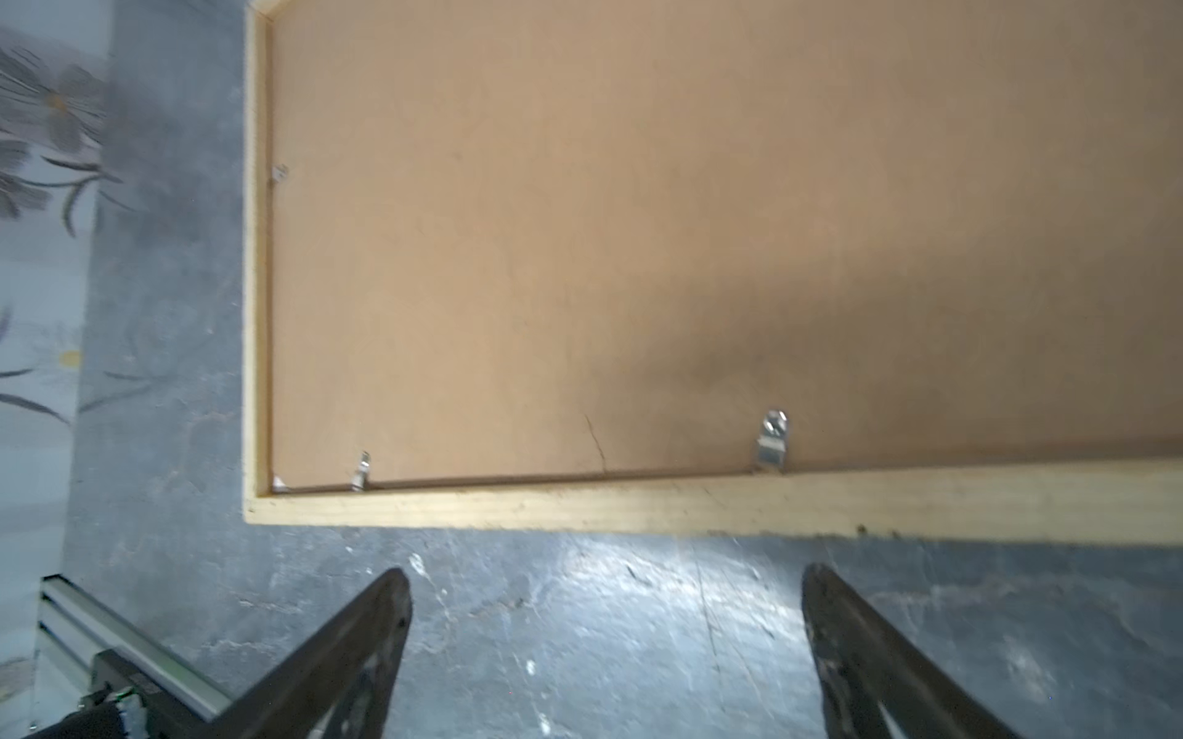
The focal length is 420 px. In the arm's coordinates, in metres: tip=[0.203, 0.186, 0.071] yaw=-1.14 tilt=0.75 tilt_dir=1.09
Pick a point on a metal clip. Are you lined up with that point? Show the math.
Metal clip: at (774, 435)
Where the gripper would land if lowered straight down: (679, 530)
Offset right in the picture ≈ 0.029 m
Offset up in the picture ≈ 0.030 m
Picture right, in the arm's axes = (cos(yaw), sin(yaw)) = (cos(-1.14), sin(-1.14)) = (0.418, -0.909)
Picture up, in the arm's axes = (-sin(yaw), cos(yaw)) = (0.909, 0.418)
Move = offset right × picture right + offset up × picture up = 0.029 × (0.418, -0.909) + 0.030 × (0.909, 0.418) = (0.039, -0.014) m
Goal = tip + move = (0.203, 0.186) + (0.039, -0.014) = (0.242, 0.172) m
Distance to move = √(0.039² + (-0.014)²) = 0.041 m
Lined up (within 0.02 m)? 0.041 ≥ 0.02, so no
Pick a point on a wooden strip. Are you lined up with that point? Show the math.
Wooden strip: at (1078, 501)
Where the gripper would land if lowered straight down: (679, 530)
Offset right in the picture ≈ 0.096 m
Offset up in the picture ≈ 0.018 m
Picture right, in the arm's axes = (cos(yaw), sin(yaw)) = (cos(-1.14), sin(-1.14)) = (0.418, -0.909)
Picture up, in the arm's axes = (-sin(yaw), cos(yaw)) = (0.909, 0.418)
Move = offset right × picture right + offset up × picture up = 0.096 × (0.418, -0.909) + 0.018 × (0.909, 0.418) = (0.056, -0.080) m
Goal = tip + move = (0.203, 0.186) + (0.056, -0.080) = (0.259, 0.106) m
Distance to move = √(0.056² + (-0.080)²) = 0.098 m
Lined up (within 0.02 m)? 0.098 ≥ 0.02, so no
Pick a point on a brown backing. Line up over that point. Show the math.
Brown backing: at (630, 222)
Where the gripper would land if lowered straight down: (679, 530)
Offset right in the picture ≈ -0.020 m
Offset up in the picture ≈ 0.107 m
Picture right, in the arm's axes = (cos(yaw), sin(yaw)) = (cos(-1.14), sin(-1.14)) = (0.418, -0.909)
Picture up, in the arm's axes = (-sin(yaw), cos(yaw)) = (0.909, 0.418)
Move = offset right × picture right + offset up × picture up = -0.020 × (0.418, -0.909) + 0.107 × (0.909, 0.418) = (0.089, 0.063) m
Goal = tip + move = (0.203, 0.186) + (0.089, 0.063) = (0.292, 0.249) m
Distance to move = √(0.089² + 0.063²) = 0.109 m
Lined up before moving (within 0.02 m)? 0.109 ≥ 0.02, so no
